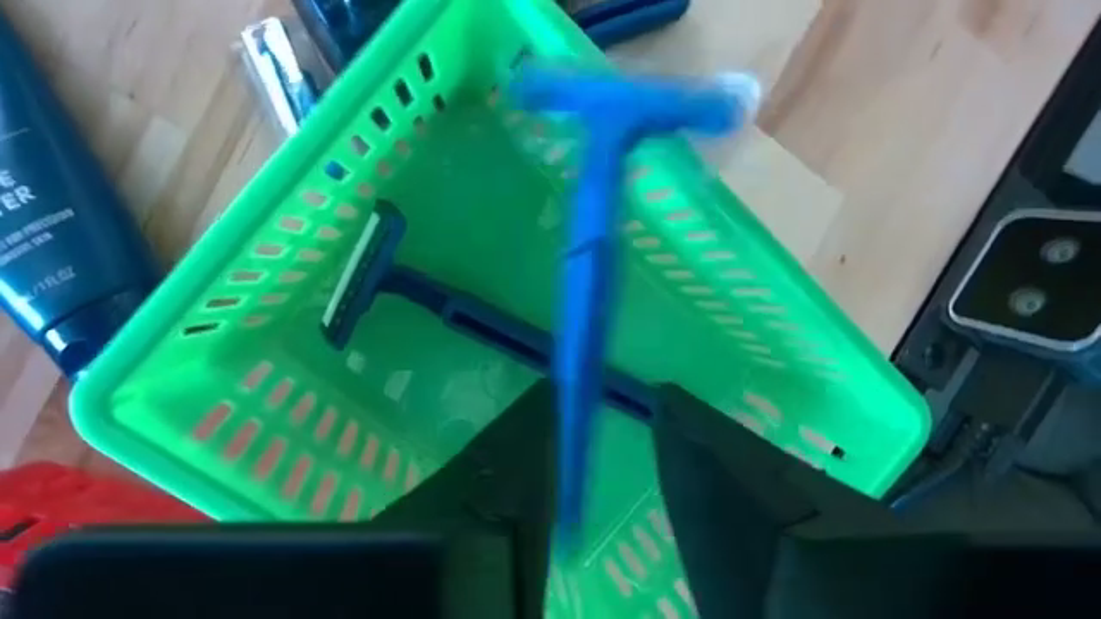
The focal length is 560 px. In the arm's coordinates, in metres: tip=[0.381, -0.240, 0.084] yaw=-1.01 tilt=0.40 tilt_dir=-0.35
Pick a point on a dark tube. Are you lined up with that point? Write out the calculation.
Dark tube: at (42, 189)
Spot straight below the gripper: (521, 356)
Error right in the image ≈ -0.111 m
Error up in the image ≈ 0.046 m
Image right, in the arm's axes = (cos(yaw), sin(yaw)) = (cos(-1.01), sin(-1.01)) = (0.532, -0.847)
Image up, in the arm's axes = (-sin(yaw), cos(yaw)) = (0.847, 0.532)
Move = error right × image right + error up × image up = -0.111 × (0.532, -0.847) + 0.046 × (0.847, 0.532) = (-0.020, 0.118) m
Target = tip + move = (0.381, -0.240) + (-0.020, 0.118) = (0.361, -0.122) m
Distance to move = √((-0.020)² + 0.118²) = 0.120 m
Lined up (within 0.02 m)? 0.120 ≥ 0.02, so no
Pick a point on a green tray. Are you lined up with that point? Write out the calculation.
Green tray: at (258, 351)
Spot straight below the gripper: (521, 356)
Error right in the image ≈ -0.072 m
Error up in the image ≈ 0.006 m
Image right, in the arm's axes = (cos(yaw), sin(yaw)) = (cos(-1.01), sin(-1.01)) = (0.532, -0.847)
Image up, in the arm's axes = (-sin(yaw), cos(yaw)) = (0.847, 0.532)
Move = error right × image right + error up × image up = -0.072 × (0.532, -0.847) + 0.006 × (0.847, 0.532) = (-0.033, 0.064) m
Target = tip + move = (0.381, -0.240) + (-0.033, 0.064) = (0.348, -0.176) m
Distance to move = √((-0.033)² + 0.064²) = 0.072 m
Lined up (within 0.02 m)? 0.072 ≥ 0.02, so no
